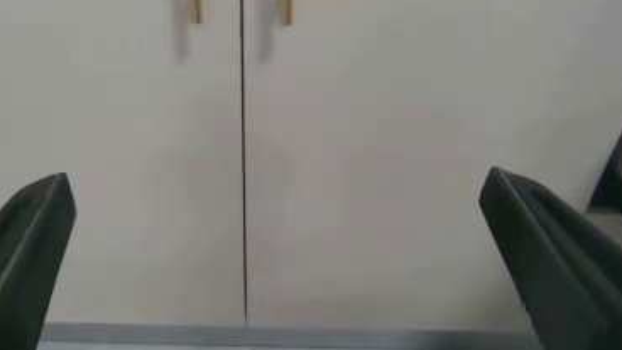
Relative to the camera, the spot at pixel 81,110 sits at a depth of 527 millimeters.
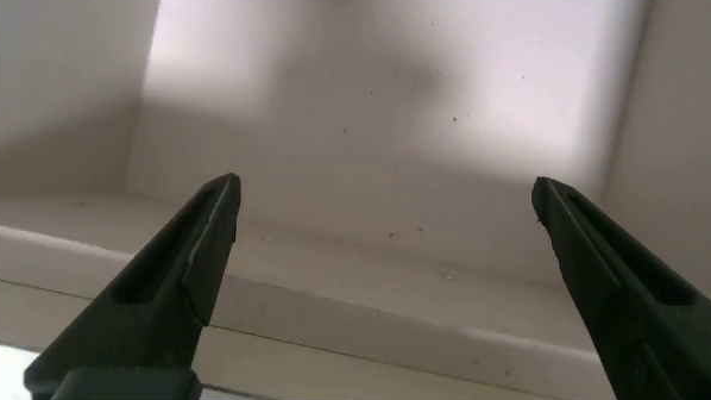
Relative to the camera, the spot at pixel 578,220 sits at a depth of 103 millimeters.
